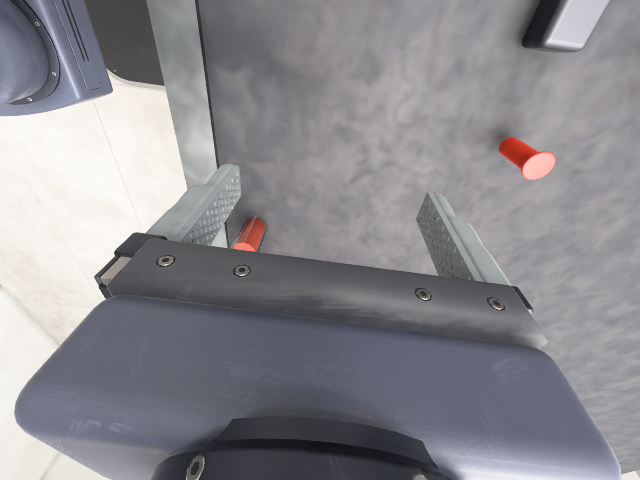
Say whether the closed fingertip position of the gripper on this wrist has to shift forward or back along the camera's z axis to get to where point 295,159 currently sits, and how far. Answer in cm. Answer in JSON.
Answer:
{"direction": "forward", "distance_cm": 27.6}

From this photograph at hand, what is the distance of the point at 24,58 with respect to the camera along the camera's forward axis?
330 mm

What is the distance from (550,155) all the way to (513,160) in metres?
0.042

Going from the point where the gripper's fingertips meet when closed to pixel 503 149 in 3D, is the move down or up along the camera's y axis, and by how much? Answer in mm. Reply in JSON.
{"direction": "up", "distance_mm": 99}

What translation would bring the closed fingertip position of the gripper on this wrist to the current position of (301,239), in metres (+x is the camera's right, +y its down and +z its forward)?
(-0.045, 0.027, 0.379)

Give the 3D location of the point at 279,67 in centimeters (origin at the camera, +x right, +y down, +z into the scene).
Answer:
(-5.5, -23.5, 35.9)

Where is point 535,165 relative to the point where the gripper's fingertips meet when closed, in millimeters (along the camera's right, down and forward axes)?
(256, -62, 161)

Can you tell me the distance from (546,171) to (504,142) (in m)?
0.075

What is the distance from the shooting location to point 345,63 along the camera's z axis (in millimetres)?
351

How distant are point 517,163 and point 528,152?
17 millimetres

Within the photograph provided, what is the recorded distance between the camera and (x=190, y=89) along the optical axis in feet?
1.230

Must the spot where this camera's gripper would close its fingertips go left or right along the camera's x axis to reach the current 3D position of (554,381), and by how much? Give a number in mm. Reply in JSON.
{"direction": "right", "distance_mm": 44}

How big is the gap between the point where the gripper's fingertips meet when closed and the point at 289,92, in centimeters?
28.7

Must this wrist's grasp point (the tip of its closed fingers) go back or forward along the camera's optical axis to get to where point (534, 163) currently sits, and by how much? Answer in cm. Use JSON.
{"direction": "forward", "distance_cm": 15.9}

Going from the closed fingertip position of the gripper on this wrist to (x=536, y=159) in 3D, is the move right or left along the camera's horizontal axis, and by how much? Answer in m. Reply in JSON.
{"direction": "right", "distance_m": 0.254}

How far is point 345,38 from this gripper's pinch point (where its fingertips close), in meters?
0.287

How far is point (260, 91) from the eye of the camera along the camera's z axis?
0.379m

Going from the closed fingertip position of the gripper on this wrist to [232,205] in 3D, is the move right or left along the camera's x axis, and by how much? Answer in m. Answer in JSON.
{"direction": "left", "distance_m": 0.057}

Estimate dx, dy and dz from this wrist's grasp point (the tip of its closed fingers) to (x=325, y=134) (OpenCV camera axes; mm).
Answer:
(1, -135, 248)

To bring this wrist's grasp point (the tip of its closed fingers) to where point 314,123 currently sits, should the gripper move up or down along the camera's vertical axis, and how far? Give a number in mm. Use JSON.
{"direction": "up", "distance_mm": 148}
